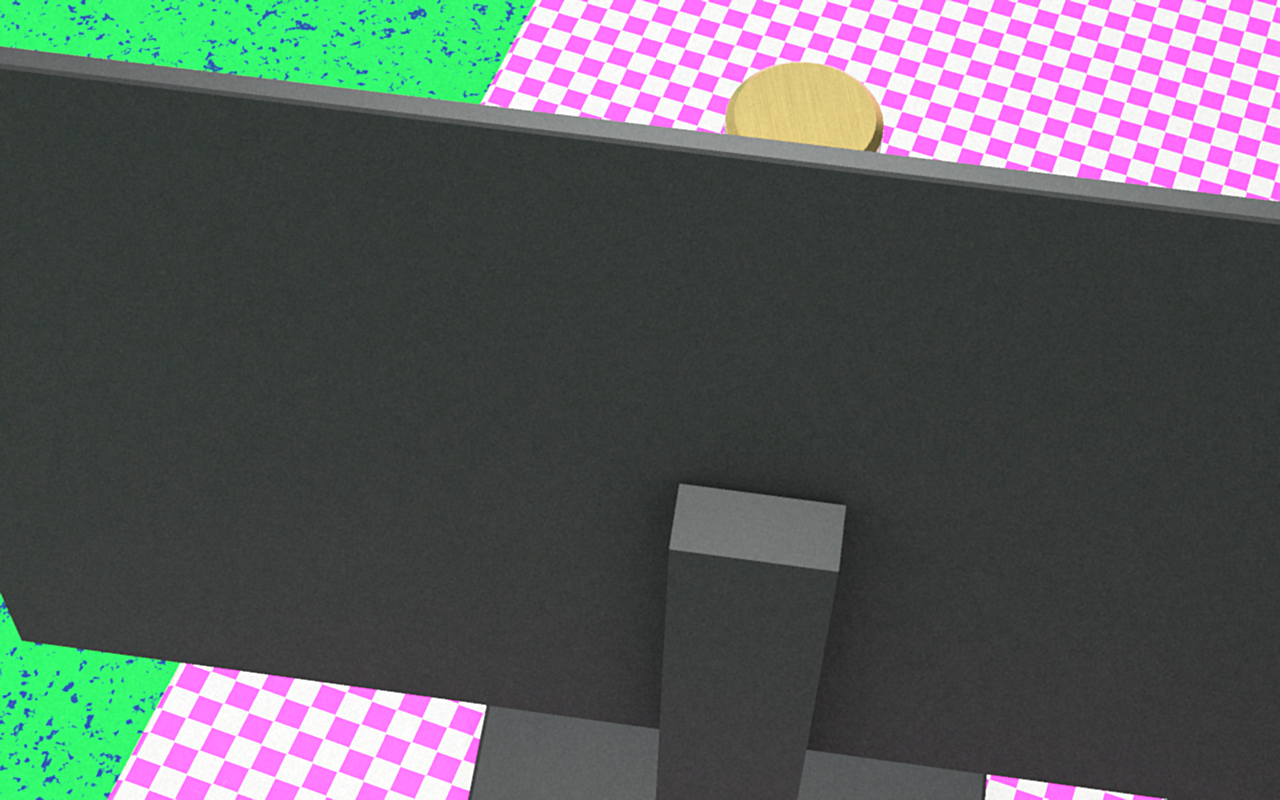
Q1. Figure out whether the point at (969, 703) or the point at (1014, 435) is nearer the camera. Answer in JSON.
A1. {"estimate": "point at (1014, 435)"}

Q2. what is distance of the point at (127, 489) to the camera
I need it in millimeters. Answer in JSON.
A2. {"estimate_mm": 821}

Q3. I need to know: is the point at (469, 369) nearer the camera than the point at (1234, 761) is? Answer in JSON.
A3. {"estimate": true}

